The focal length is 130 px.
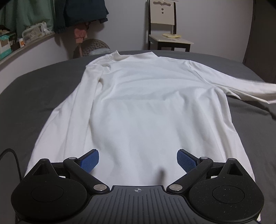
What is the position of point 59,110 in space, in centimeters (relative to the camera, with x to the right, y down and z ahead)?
(-16.3, -1.9, 23.4)

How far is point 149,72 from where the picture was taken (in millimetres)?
360

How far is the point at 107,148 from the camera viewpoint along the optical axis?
19.2 centimetres

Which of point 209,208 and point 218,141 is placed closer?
point 209,208

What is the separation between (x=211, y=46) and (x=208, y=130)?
199.0cm

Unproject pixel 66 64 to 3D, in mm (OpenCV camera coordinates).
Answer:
(-297, -234, 447)

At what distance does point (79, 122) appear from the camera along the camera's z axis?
22.0 centimetres

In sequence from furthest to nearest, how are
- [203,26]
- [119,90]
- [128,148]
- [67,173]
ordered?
[203,26] → [119,90] → [128,148] → [67,173]

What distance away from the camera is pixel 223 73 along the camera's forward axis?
1.239 ft

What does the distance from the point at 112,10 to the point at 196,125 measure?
1.591 metres

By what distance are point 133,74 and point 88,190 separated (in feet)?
1.110

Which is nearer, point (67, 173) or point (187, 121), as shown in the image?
point (67, 173)

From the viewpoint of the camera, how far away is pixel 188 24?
4.140 feet

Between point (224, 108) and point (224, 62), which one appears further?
point (224, 62)

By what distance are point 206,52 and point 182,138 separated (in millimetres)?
1982

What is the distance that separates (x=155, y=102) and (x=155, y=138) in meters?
0.087

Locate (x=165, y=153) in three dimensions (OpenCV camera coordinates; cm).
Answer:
(4.4, 5.2, 19.0)

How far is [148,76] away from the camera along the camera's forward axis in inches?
13.63

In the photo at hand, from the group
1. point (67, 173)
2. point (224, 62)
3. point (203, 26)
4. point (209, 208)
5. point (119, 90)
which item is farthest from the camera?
point (203, 26)

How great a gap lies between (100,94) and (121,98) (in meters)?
0.049

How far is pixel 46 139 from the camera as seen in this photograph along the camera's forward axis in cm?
18.8

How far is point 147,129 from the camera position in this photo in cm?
21.9

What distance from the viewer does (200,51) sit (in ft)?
5.100
